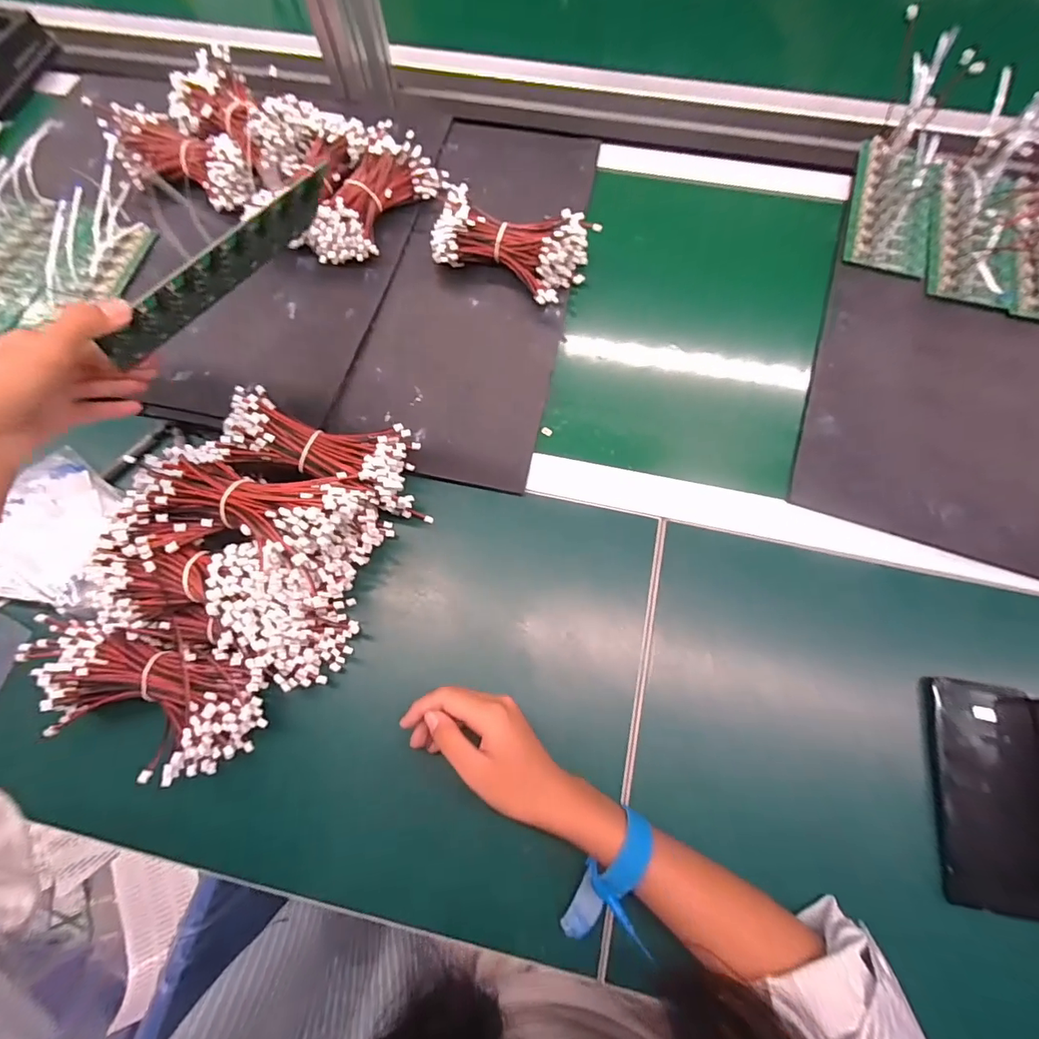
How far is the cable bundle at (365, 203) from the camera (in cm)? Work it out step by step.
Edge pixels: (412, 130), (325, 264)
True size ≈ 18.0 cm
Apparent size = sqrt((412 - 325)^2 + (264 - 130)^2) = 160 px
Focal length ≈ 490 px
Distance = focal length * true size / apparent size = 490 * 18.0 / 160 = 55.1 cm
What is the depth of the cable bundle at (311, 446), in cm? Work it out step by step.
Edge pixels: (227, 417), (413, 468)
True size ≈ 17.4 cm
Apparent size = sqrt((413 - 227)^2 + (468 - 417)^2) = 193 px
Distance = focal length * true size / apparent size = 490 * 17.4 / 193 = 44.2 cm
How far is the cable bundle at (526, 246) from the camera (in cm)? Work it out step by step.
Edge pixels: (434, 223), (586, 266)
True size ≈ 17.0 cm
Apparent size = sqrt((586 - 434)^2 + (266 - 223)^2) = 158 px
Distance = focal length * true size / apparent size = 490 * 17.0 / 158 = 52.7 cm
